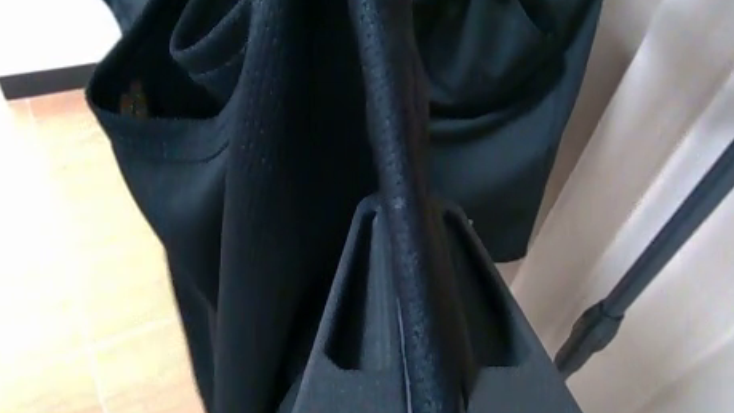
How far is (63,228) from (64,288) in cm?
20.2

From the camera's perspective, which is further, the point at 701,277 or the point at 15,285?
the point at 15,285

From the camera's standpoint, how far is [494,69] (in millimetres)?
576

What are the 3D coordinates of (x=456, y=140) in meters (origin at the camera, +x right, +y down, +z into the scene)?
(0.111, -0.082, 0.646)

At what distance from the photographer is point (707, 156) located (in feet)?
1.979

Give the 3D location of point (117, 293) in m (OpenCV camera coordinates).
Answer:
(-0.614, 0.214, 1.248)

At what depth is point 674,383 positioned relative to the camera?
79.0cm

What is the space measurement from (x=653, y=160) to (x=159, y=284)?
3.667ft

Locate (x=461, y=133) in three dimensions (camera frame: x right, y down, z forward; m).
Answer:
(0.116, -0.089, 0.639)

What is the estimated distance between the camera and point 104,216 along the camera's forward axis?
1.401 m

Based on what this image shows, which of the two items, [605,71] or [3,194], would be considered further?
[3,194]

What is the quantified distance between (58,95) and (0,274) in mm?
744

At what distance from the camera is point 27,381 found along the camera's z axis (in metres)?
1.065

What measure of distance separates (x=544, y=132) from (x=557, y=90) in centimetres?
4.8

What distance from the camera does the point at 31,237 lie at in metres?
1.314

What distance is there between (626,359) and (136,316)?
3.465ft

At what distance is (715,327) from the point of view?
0.689 m

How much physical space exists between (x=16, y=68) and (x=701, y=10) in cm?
182.5

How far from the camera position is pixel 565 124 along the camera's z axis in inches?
23.68

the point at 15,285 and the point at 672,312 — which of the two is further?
the point at 15,285

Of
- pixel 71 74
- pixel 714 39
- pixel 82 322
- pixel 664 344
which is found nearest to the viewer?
pixel 714 39

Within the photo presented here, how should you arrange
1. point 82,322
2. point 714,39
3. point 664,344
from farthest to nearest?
1. point 82,322
2. point 664,344
3. point 714,39

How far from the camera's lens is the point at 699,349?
725mm
